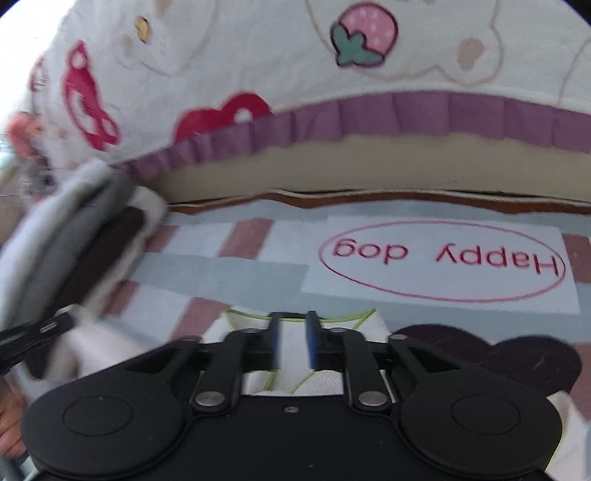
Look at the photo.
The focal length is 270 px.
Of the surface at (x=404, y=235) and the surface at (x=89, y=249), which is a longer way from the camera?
the surface at (x=89, y=249)

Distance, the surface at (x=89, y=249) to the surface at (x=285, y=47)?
403mm

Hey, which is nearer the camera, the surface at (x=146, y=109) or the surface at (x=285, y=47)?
the surface at (x=285, y=47)

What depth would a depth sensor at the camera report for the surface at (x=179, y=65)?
278mm

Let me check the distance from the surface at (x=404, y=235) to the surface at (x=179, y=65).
352mm

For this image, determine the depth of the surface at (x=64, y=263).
311mm

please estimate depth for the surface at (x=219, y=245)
385mm

